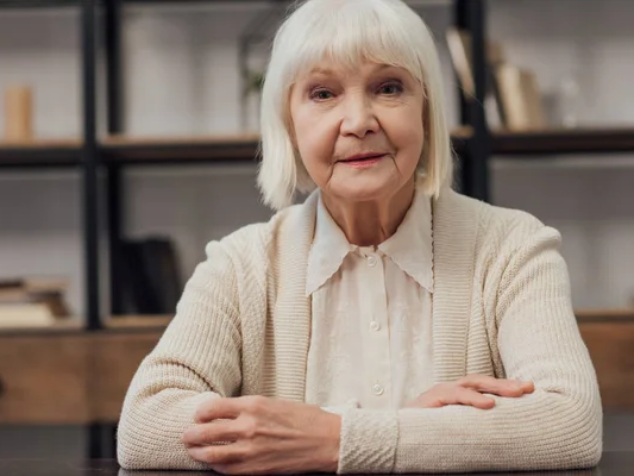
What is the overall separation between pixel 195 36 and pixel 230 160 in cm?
44

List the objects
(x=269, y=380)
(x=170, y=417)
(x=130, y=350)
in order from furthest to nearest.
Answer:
(x=130, y=350) → (x=269, y=380) → (x=170, y=417)

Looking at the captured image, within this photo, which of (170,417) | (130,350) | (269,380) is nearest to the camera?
(170,417)

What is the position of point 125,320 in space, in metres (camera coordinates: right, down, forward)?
(-0.55, 0.24, 2.92)

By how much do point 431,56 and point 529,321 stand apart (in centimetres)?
40

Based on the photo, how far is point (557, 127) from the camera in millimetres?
3004

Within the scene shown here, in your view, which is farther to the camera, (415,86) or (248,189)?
(248,189)

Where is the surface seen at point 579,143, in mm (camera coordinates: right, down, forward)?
(770, -277, 3000)

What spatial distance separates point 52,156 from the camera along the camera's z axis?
9.69 ft

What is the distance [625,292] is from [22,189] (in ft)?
6.42

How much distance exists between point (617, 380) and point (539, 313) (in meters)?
1.54

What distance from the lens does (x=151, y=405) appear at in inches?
50.8

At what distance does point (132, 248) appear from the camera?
10.2 feet

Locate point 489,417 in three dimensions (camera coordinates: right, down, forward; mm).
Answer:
(201, 209, 1195)

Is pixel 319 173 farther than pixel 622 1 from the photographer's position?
No

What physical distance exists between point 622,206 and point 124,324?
1.58m

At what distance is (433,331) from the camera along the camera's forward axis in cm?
148

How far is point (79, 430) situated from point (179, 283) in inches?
24.0

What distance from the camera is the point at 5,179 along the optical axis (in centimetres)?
332

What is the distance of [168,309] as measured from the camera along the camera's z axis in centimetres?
306

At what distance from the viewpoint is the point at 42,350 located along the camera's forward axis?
2.88 m

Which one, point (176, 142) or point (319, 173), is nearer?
point (319, 173)

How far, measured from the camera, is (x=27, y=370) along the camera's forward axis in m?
2.88
